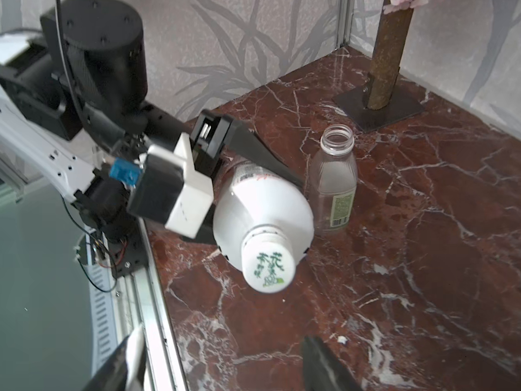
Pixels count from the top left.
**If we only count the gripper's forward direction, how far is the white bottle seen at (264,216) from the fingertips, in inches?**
4

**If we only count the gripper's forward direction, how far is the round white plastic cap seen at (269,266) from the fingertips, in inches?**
2

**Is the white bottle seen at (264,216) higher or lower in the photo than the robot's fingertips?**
Higher.

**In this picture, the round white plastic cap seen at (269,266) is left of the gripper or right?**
right

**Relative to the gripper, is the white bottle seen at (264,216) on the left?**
Nope.

